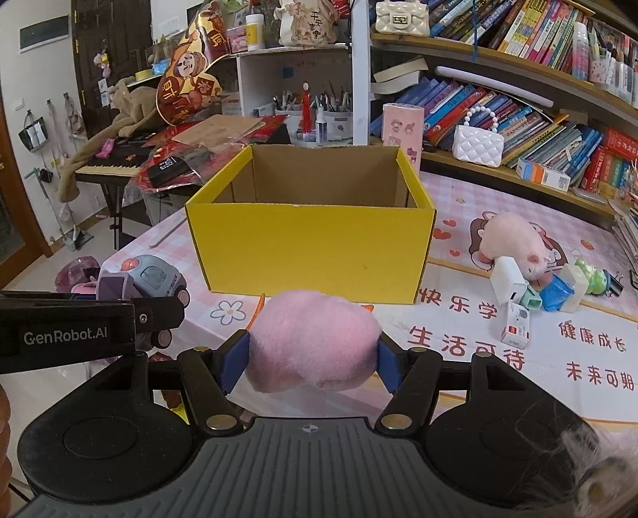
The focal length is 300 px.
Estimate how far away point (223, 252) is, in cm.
30.6
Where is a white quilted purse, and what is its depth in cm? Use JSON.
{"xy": [479, 146], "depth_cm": 57.4}
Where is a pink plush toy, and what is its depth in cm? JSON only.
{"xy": [508, 234], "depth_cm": 32.6}
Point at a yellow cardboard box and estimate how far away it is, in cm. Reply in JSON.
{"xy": [342, 222], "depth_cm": 26.5}
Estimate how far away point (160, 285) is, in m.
0.160
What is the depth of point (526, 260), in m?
0.307
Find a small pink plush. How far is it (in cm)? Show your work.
Location: (315, 338)
Endpoints: (250, 341), (377, 341)
Size in pixels = 377 - 250 = 127 px
Actual size ≈ 5.5 cm
Distance = focal length * actual size / size in pixels = 300 * 5.5 / 127 = 13.0 cm
